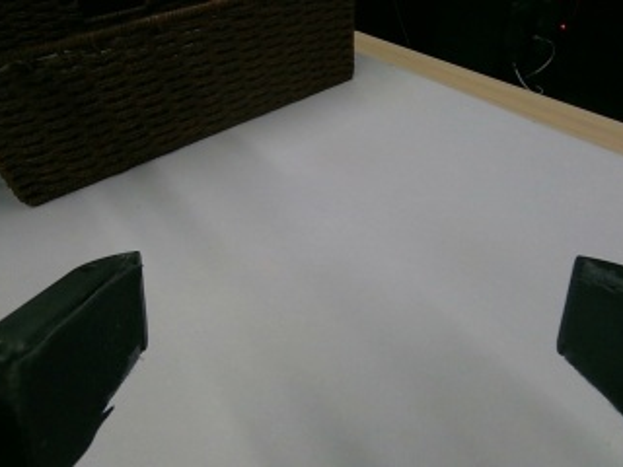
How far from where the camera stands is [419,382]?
0.231 m

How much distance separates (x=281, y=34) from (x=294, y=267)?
25.7 centimetres

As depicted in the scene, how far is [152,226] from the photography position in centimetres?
34.3

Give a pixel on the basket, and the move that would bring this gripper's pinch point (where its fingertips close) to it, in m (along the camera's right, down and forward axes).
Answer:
[148,88], offset (-0.152, -0.135, 0.260)

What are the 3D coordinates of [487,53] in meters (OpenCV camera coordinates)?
(0.583, -0.596, 1.396)

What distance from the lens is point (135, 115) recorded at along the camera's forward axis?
378 mm

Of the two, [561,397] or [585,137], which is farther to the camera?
[585,137]

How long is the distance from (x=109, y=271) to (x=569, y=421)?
0.229 meters

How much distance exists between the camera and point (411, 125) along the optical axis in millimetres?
425

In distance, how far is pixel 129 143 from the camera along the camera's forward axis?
0.387 metres

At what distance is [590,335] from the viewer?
7.6 cm

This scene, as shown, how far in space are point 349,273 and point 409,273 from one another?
0.134 feet

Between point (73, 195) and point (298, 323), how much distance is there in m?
0.256

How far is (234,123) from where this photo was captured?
0.445m

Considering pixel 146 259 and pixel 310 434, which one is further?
pixel 146 259

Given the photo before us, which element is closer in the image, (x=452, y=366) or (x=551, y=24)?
(x=452, y=366)

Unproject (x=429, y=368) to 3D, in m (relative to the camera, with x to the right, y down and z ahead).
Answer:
(0.066, 0.076, 0.236)

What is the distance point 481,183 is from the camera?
350mm
